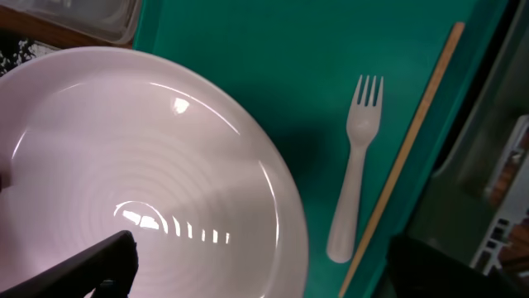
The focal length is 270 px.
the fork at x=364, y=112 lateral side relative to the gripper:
right
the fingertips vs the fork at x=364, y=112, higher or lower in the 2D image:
lower
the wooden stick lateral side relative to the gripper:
right
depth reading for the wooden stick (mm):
193
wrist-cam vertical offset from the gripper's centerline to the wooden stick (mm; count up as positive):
+70
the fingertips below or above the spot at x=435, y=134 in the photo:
below
